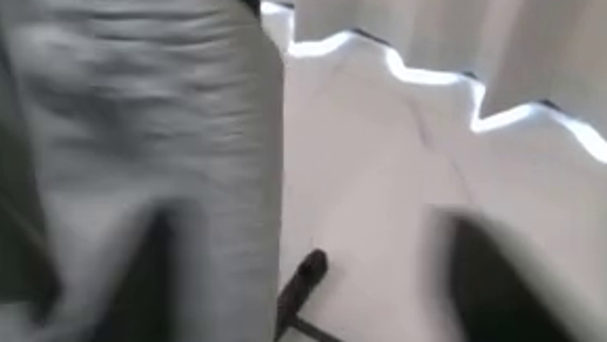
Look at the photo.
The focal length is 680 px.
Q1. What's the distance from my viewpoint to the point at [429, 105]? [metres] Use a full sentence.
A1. From the viewpoint of this photo, the point at [429, 105] is 1.39 m away.

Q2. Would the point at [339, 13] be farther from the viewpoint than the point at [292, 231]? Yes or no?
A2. Yes.

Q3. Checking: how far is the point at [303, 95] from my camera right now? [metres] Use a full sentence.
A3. From the lens, the point at [303, 95] is about 1.40 m away.

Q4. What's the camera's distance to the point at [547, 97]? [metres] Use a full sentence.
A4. The picture puts the point at [547, 97] at a depth of 1.35 m.

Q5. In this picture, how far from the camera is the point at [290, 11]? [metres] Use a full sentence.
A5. Looking through the camera, the point at [290, 11] is about 1.50 m away.

